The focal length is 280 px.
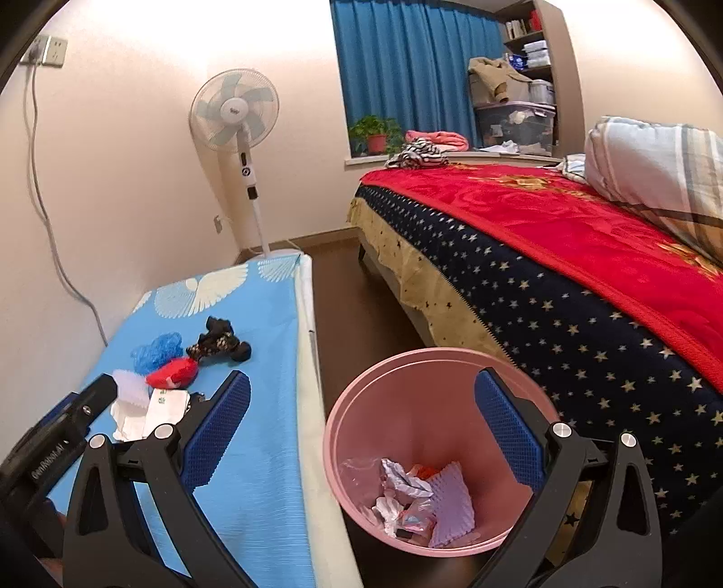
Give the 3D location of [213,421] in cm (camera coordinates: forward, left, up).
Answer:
(7.4, 4.7, -4.0)

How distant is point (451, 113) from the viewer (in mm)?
1991

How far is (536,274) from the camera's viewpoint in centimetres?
25.4

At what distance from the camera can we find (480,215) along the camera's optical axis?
383mm

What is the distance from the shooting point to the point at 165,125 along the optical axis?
0.713 metres

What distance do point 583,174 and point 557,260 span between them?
924mm

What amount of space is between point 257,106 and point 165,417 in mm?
1321

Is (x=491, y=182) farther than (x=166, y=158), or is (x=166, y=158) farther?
(x=166, y=158)

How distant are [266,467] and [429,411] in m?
0.244

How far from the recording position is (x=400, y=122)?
198.6 centimetres

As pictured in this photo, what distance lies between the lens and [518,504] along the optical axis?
22.9 cm

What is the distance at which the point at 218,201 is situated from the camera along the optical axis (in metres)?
1.330

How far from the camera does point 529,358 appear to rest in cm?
27.4

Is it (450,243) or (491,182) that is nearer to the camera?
(450,243)

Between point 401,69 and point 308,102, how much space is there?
3.673 ft

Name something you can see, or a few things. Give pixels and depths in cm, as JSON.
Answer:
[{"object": "lilac wrapper", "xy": [452, 502], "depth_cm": 31.8}, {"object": "bed", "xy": [565, 253], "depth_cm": 24.2}, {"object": "pink trash bin", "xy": [434, 362], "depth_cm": 34.2}]

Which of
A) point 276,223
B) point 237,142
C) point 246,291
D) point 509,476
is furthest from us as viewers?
point 276,223

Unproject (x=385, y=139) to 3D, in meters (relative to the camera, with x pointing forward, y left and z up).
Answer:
(1.698, -0.166, 1.084)
